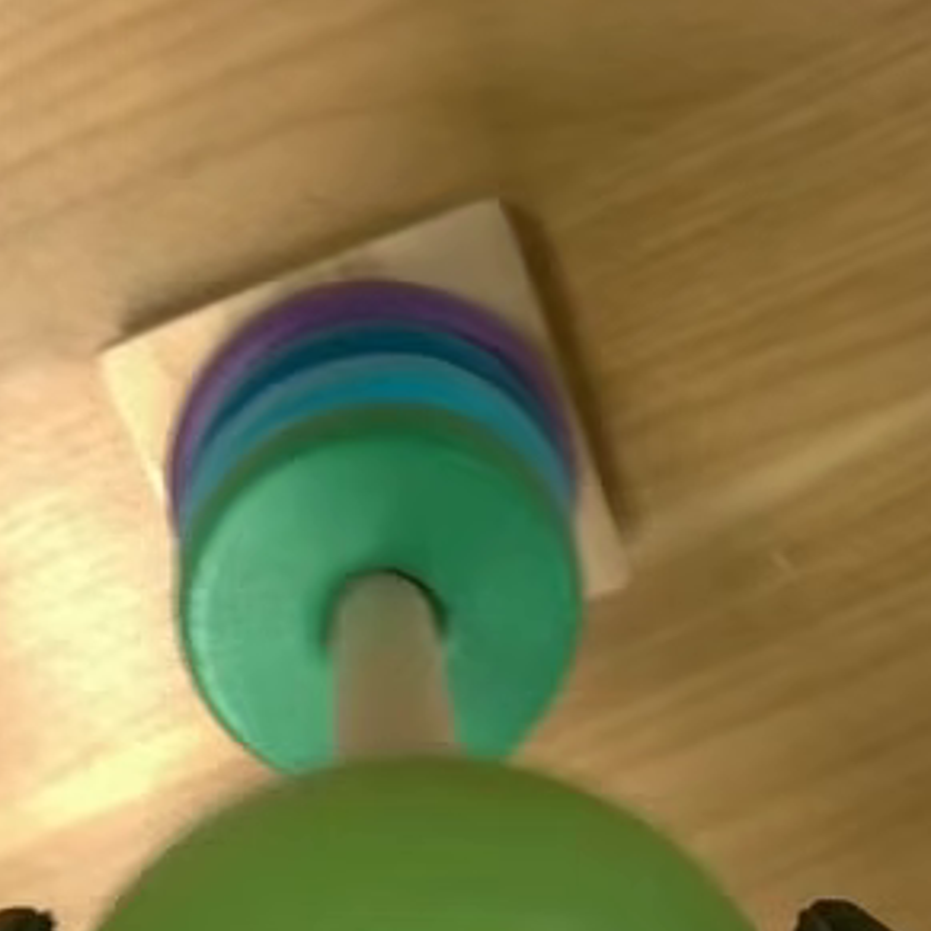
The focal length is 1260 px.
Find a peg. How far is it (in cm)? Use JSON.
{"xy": [391, 670], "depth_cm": 14.5}
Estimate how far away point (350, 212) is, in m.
0.255
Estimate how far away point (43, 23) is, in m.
0.242
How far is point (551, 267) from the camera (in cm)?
26.0
